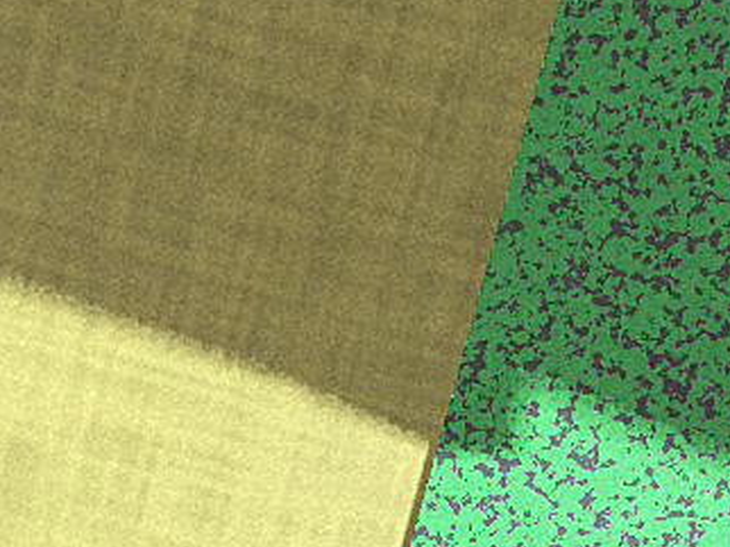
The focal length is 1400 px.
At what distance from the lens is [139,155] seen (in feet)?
0.424

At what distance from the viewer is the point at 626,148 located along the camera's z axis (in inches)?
4.97

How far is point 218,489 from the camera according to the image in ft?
0.448

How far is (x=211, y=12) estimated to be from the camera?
0.413 ft

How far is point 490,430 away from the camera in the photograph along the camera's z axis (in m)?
0.133

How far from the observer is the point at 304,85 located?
12.7 centimetres
